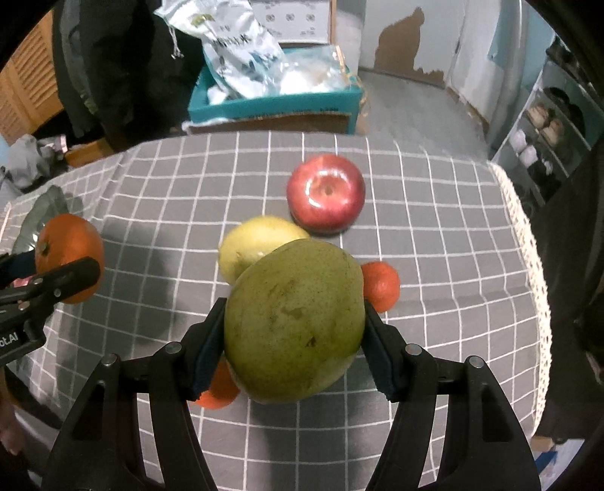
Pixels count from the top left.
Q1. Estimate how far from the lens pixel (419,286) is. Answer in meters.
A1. Maybe 0.210 meters.

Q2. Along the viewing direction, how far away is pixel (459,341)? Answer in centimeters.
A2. I'd say 17.5 centimeters.

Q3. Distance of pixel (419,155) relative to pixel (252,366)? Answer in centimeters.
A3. It's about 29.9 centimeters.

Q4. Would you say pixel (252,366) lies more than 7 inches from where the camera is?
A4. No

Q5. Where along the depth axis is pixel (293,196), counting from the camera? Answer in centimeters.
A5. 19.9 centimeters or so.

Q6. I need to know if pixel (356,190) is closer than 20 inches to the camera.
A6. Yes

